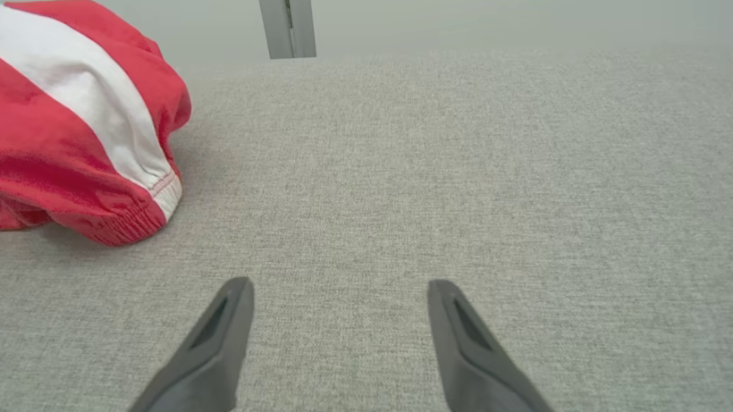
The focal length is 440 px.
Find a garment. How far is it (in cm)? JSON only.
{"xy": [48, 94], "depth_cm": 18.7}
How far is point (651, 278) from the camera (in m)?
0.17
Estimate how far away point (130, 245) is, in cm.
21.7
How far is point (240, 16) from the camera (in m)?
0.66
